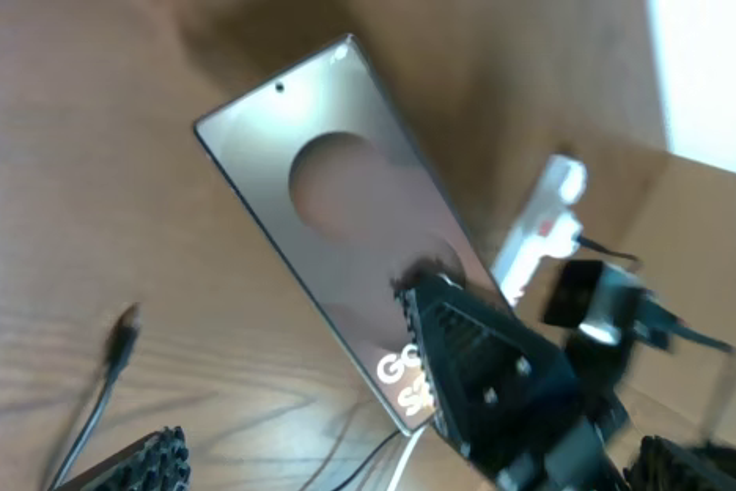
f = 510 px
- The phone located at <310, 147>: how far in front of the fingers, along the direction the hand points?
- 13.7 centimetres from the fingertips.
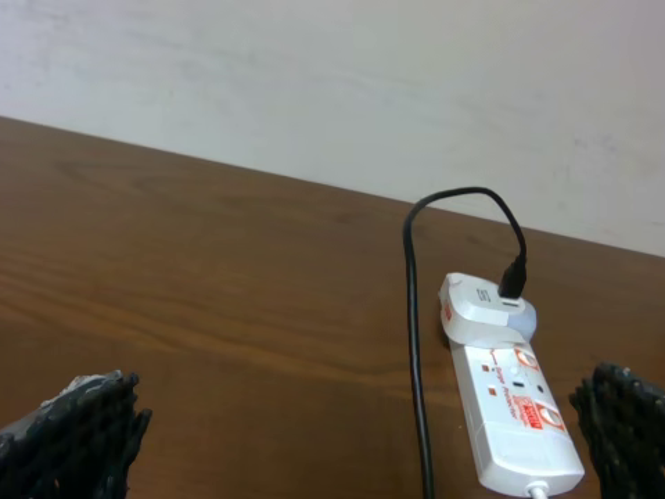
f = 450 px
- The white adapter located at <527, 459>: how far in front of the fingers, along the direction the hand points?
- 11.8 centimetres from the fingertips.
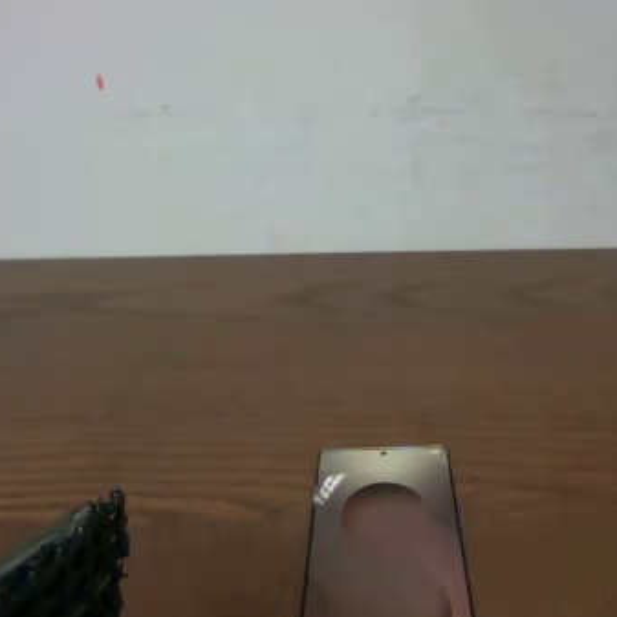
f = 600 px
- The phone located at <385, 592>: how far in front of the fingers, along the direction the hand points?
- 11.9 centimetres from the fingertips.
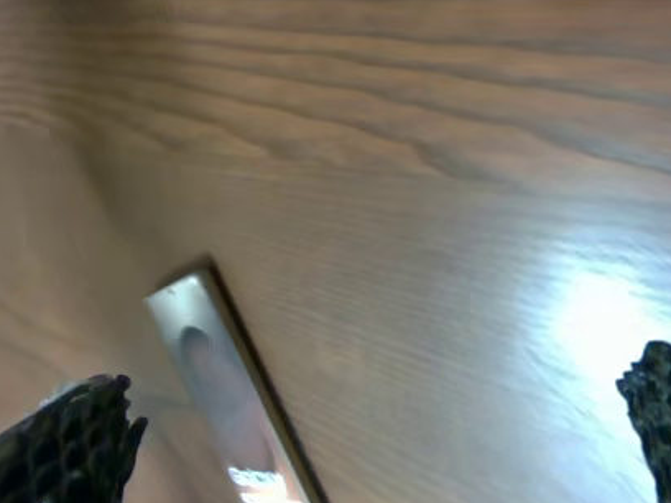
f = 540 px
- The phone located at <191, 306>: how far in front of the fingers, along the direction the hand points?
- 18.6 centimetres from the fingertips.
